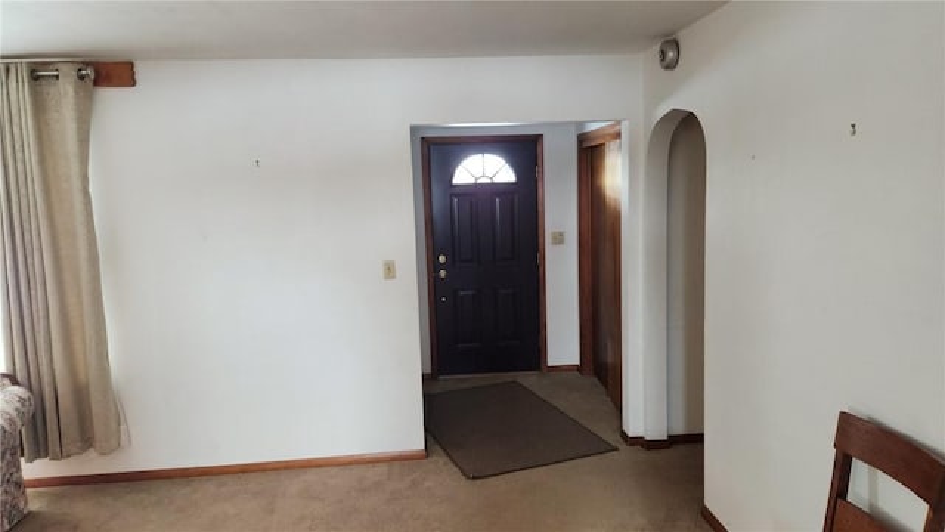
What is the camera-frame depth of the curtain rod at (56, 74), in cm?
308.2
